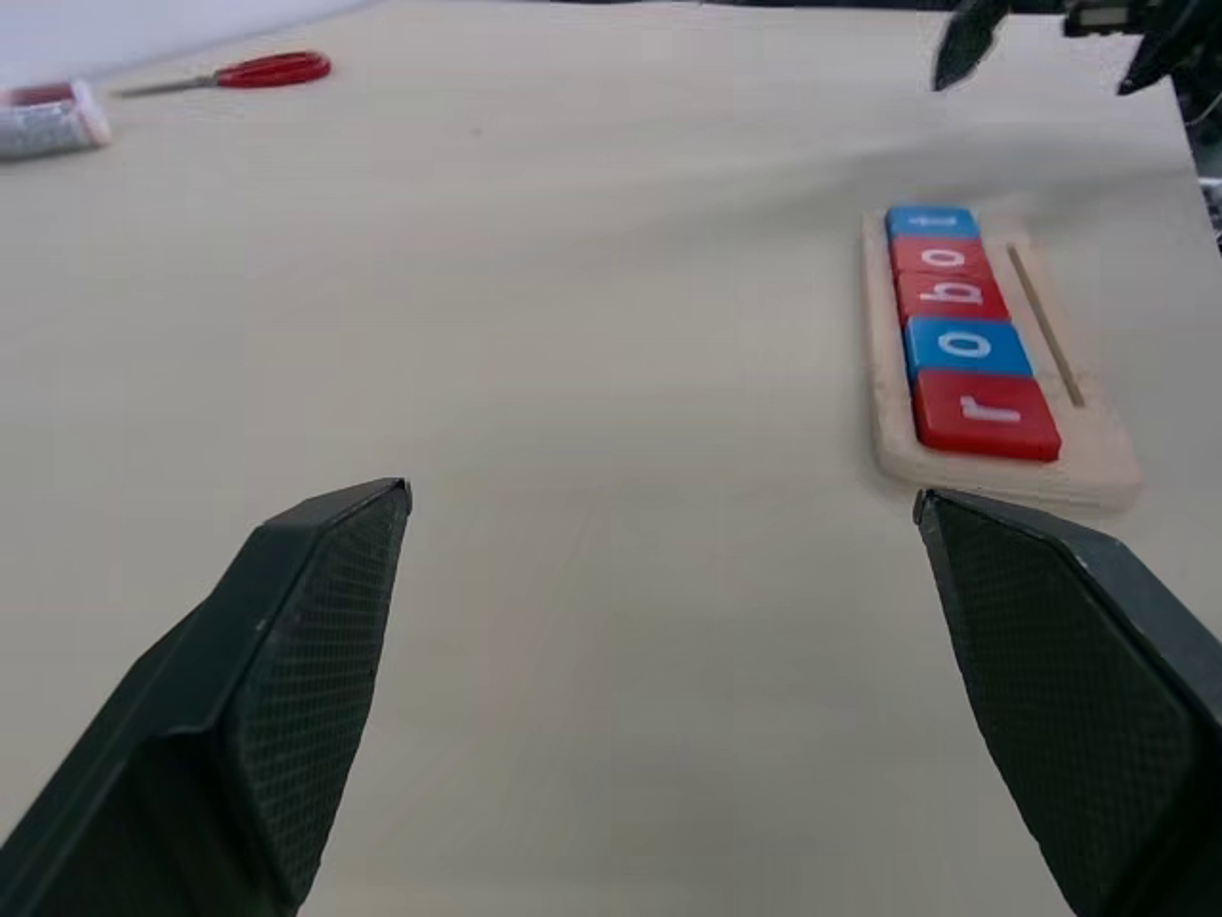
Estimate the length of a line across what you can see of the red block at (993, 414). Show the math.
True size ≈ 3.6 cm
Edge pixels: (915, 406), (1052, 421)
Apparent size = √((1052 − 915)² + (421 − 406)²) = 138 px
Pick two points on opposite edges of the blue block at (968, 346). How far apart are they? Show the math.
True size ≈ 3.6 cm
Edge pixels: (906, 348), (1020, 345)
Apparent size = √((1020 − 906)² + (348 − 345)²) = 114 px
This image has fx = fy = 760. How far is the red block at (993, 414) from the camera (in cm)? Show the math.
Distance = focal length × true size / apparent size = 760 × 3.6 / 138 = 19.8 cm
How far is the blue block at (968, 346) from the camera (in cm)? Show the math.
Distance = focal length × true size / apparent size = 760 × 3.6 / 114 = 24.0 cm
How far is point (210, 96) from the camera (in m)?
0.567
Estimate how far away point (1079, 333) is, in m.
0.254
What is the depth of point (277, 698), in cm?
6.4
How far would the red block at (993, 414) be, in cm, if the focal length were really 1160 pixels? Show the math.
Distance = focal length × true size / apparent size = 1160 × 3.6 / 138 = 30.3 cm
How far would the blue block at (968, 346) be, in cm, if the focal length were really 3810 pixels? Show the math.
Distance = focal length × true size / apparent size = 3810 × 3.6 / 114 = 120.3 cm
